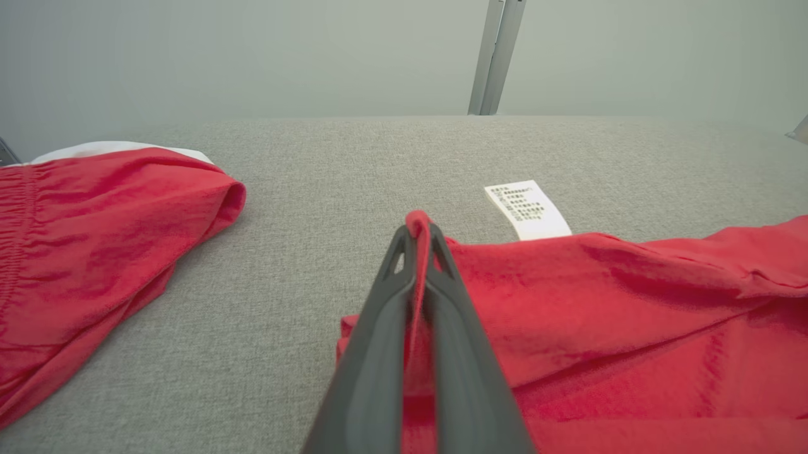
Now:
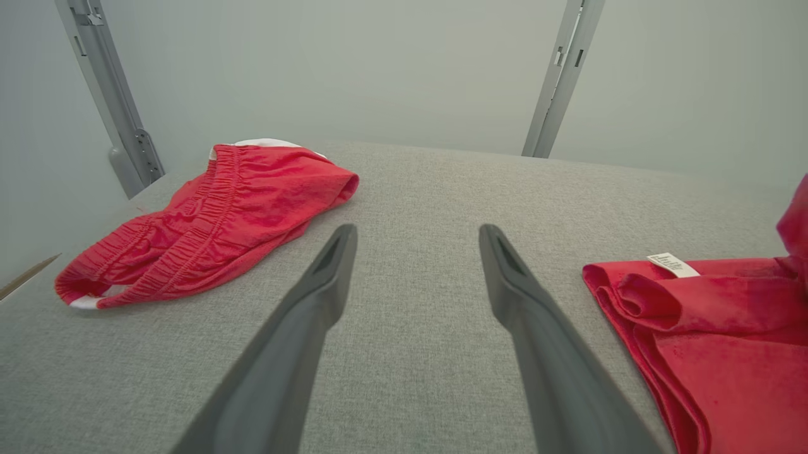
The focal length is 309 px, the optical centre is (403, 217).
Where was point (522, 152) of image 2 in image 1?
[469, 109]
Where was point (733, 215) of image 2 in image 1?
[710, 164]
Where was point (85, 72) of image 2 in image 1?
out of view
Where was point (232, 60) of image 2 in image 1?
[88, 27]
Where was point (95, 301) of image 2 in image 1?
out of view
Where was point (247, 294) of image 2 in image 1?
[69, 424]
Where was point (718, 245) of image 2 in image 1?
[709, 208]
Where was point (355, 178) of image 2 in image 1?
[237, 188]
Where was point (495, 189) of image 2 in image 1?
[445, 169]
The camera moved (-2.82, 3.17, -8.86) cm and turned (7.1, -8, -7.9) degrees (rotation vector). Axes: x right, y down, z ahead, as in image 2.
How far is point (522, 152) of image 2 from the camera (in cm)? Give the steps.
Match in image 1: (469, 109)
Lens distortion: small
With the camera's turn undone = (469, 109) rotated by (-7.1, 8, 7.9) degrees = (525, 160)
Shift in y = 160 - 152 = 8 px, too small to triangulate
Depth ≈ 79.1 cm
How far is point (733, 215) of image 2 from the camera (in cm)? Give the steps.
Match in image 1: (710, 164)
Lens distortion: too large to triangulate
Depth ≈ 36.8 cm
